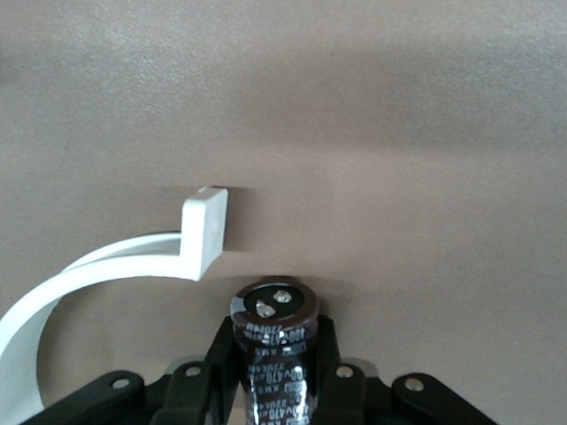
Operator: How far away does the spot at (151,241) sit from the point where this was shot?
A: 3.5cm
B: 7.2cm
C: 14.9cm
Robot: C
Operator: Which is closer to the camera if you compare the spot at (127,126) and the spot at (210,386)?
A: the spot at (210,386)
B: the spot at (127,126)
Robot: A
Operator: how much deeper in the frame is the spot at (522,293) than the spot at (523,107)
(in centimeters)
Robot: 2.1cm
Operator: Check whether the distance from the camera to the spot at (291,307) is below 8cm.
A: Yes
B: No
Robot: B
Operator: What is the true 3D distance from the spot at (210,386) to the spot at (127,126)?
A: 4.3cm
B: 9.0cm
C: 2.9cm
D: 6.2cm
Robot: B
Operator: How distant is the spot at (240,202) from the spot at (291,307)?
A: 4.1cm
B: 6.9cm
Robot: A
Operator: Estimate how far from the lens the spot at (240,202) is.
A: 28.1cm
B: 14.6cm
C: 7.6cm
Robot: B
